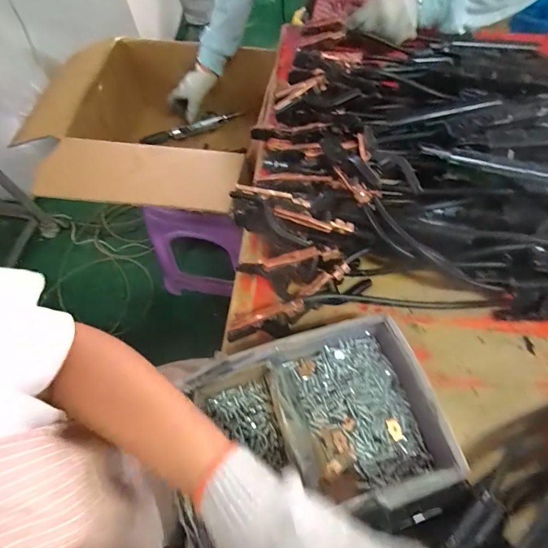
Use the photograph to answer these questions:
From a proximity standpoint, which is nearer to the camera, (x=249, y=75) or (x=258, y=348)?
(x=258, y=348)

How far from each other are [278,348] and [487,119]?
415mm

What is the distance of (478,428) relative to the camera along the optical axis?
0.406 metres

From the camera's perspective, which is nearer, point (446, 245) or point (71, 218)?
point (446, 245)

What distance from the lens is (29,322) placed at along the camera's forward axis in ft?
0.903

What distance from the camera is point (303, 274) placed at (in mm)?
492

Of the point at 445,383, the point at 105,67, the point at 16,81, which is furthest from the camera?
the point at 16,81

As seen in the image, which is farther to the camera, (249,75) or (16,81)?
(16,81)

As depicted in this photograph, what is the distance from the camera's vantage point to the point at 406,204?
0.445 meters

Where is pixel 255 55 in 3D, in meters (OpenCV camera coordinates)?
(-0.047, -0.565, 0.923)

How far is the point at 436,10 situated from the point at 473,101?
226 mm

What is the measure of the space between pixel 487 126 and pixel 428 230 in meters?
0.187

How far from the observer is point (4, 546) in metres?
0.182

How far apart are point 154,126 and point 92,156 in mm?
256

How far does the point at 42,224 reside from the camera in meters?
1.447

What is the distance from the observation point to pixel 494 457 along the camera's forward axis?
1.282 ft

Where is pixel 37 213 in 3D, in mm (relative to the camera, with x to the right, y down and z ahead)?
(-930, -238, 1423)

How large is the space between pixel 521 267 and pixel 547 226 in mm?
53

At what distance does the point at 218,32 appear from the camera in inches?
31.95

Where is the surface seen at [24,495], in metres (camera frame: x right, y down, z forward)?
(-0.138, 0.122, 0.203)

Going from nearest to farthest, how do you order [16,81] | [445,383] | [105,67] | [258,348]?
[258,348]
[445,383]
[105,67]
[16,81]

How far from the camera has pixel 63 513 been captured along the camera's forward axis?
21.6cm

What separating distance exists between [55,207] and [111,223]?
225 millimetres
